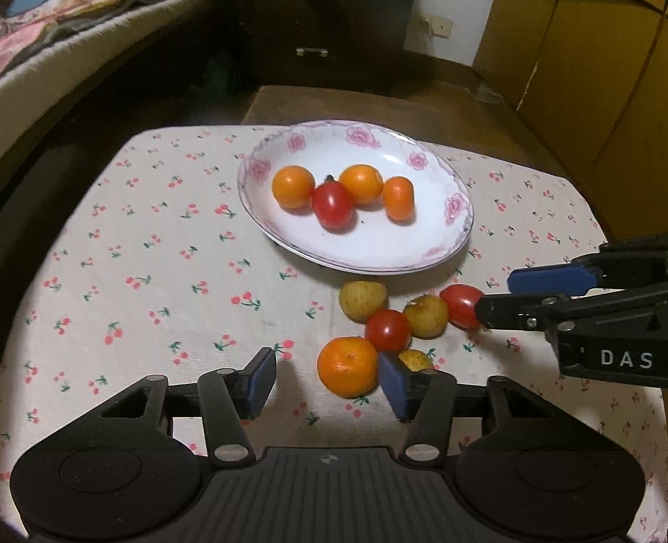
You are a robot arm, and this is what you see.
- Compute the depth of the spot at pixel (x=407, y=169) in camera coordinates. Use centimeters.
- Somewhere near 29.2 cm.
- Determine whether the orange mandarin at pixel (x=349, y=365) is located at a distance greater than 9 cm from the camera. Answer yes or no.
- Yes
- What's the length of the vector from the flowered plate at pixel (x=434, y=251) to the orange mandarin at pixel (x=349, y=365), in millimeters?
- Around 108 mm.
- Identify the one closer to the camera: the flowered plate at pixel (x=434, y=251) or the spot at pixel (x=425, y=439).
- Closer: the spot at pixel (x=425, y=439)
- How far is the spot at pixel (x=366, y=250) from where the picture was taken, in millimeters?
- I'd estimate 235 mm.
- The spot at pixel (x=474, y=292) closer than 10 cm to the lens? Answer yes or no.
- No
